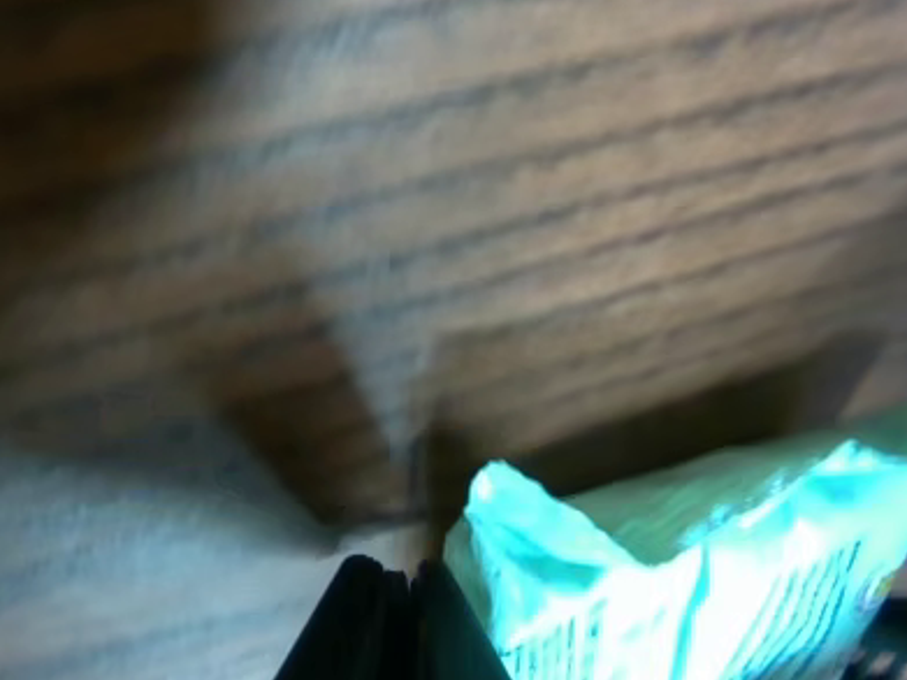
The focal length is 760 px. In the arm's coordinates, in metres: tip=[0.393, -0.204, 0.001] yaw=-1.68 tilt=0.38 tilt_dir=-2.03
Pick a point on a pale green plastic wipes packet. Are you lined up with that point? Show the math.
Pale green plastic wipes packet: at (676, 592)
Where the gripper would land: (365, 547)
Error right in the image ≈ 0.034 m
Error up in the image ≈ 0.001 m
Image right, in the arm's axes = (cos(yaw), sin(yaw)) = (cos(-1.68), sin(-1.68)) = (-0.109, -0.994)
Image up, in the arm's axes = (-sin(yaw), cos(yaw)) = (0.994, -0.109)
Move = error right × image right + error up × image up = 0.034 × (-0.109, -0.994) + 0.001 × (0.994, -0.109) = (-0.003, -0.034) m
Target = tip + move = (0.393, -0.204) + (-0.003, -0.034) = (0.390, -0.238) m
Distance to move = √((-0.003)² + (-0.034)²) = 0.034 m
Lined up (within 0.02 m)? 0.034 ≥ 0.02, so no
